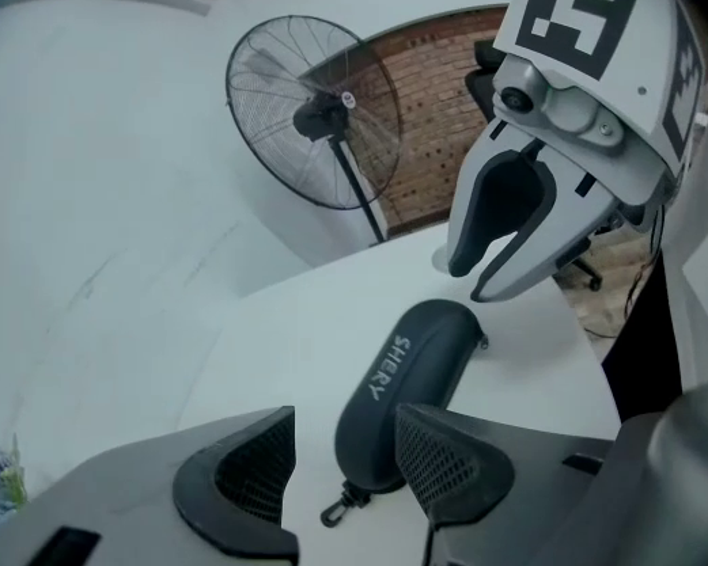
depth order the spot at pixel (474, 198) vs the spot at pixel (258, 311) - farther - the spot at pixel (258, 311)
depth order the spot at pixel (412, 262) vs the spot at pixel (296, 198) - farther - the spot at pixel (296, 198)
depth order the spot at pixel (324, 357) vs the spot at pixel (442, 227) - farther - the spot at pixel (442, 227)
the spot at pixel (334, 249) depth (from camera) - 1111 mm
